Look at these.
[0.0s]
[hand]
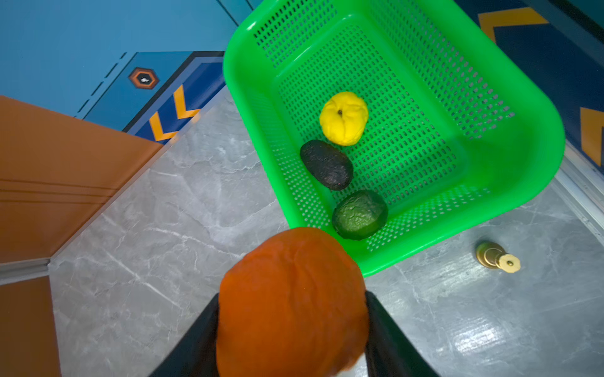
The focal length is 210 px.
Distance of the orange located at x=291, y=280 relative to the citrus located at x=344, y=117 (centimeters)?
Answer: 24.5
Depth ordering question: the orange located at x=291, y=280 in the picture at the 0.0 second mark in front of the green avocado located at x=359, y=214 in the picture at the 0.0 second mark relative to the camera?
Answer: Yes
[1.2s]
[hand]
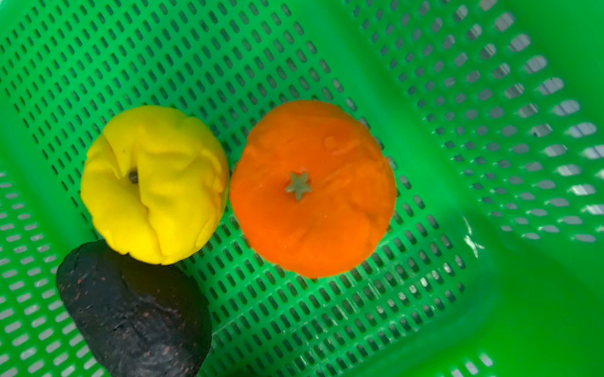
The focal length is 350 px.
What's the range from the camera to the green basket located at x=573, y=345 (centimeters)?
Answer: 14.8
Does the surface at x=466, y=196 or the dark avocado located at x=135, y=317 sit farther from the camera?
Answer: surface at x=466, y=196
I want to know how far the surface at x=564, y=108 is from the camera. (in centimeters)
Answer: 11.7
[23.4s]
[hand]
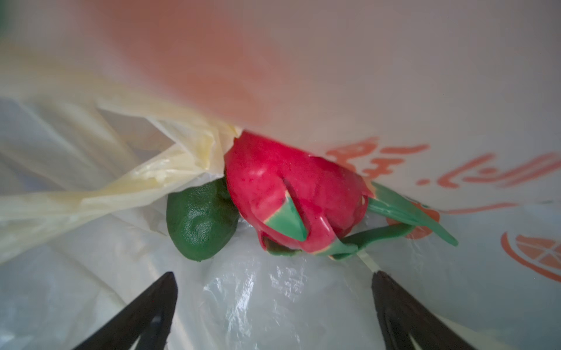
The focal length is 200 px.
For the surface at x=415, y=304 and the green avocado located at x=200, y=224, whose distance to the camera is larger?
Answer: green avocado located at x=200, y=224
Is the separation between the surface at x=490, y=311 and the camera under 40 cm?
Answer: Yes
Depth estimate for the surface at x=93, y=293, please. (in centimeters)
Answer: 20.6
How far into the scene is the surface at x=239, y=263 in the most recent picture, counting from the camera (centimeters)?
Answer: 20.3
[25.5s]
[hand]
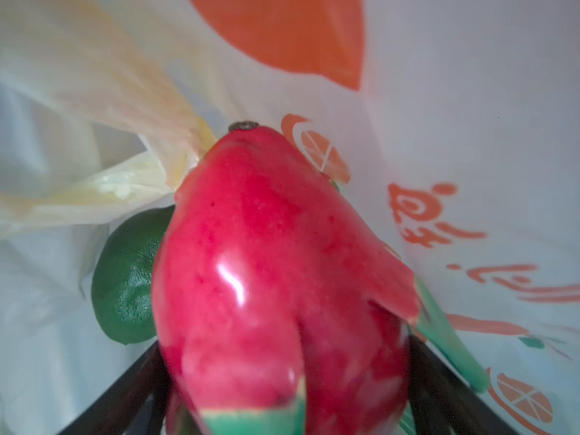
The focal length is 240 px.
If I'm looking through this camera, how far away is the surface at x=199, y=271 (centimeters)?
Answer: 6.9
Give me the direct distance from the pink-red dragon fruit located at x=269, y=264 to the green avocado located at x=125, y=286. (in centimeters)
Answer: 11.4
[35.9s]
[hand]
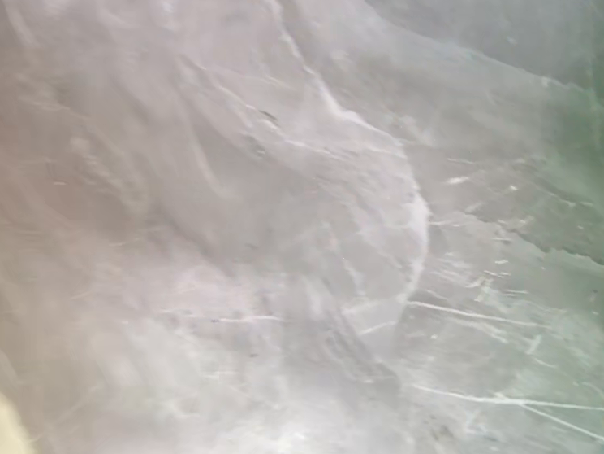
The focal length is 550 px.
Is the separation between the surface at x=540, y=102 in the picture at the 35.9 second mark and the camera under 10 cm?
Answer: No
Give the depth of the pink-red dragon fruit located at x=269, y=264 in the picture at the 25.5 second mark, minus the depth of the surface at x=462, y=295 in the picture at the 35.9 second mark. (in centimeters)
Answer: -22.0
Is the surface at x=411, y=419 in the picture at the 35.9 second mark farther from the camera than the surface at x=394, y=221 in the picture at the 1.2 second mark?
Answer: Yes
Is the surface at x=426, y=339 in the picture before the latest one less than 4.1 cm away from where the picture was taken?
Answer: No
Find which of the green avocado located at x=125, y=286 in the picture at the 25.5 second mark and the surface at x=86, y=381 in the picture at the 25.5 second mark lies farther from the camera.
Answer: surface at x=86, y=381 in the picture at the 25.5 second mark
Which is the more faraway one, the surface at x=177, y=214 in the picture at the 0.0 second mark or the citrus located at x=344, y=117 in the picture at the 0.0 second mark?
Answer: surface at x=177, y=214 in the picture at the 0.0 second mark
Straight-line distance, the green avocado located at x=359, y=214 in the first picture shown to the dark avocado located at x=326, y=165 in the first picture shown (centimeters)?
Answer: 7.4
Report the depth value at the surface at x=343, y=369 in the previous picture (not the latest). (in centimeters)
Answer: 6.8
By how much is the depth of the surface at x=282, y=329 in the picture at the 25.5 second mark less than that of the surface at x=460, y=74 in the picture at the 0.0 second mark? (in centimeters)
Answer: 17.2
